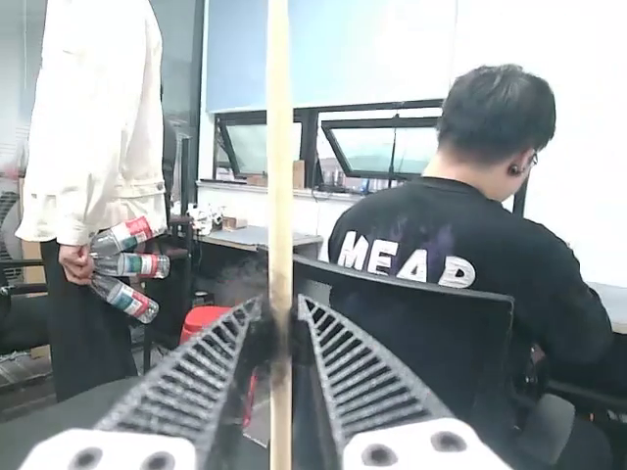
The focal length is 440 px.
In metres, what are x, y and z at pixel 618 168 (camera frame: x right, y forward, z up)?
(1.126, 1.615, 0.215)

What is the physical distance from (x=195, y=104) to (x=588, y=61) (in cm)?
207.9

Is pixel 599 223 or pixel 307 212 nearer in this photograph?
pixel 599 223

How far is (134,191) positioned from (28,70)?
137.2cm

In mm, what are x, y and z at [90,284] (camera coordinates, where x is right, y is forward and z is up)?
(-472, 971, -123)

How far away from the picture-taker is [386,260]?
2.311ft

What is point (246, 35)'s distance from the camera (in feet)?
8.377

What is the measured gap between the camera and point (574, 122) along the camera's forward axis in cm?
168.4

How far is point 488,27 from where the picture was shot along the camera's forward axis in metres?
1.838

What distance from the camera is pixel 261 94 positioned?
2.520 metres

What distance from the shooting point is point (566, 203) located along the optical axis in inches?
67.51

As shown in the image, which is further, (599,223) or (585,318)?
(599,223)

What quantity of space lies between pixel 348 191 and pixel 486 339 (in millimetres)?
1687

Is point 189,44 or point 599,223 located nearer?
point 599,223

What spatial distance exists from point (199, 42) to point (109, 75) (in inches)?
79.38

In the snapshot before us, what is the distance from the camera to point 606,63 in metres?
1.614

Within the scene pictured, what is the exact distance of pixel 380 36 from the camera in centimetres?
210.9

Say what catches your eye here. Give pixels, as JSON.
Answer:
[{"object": "chopstick", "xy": [279, 176]}]
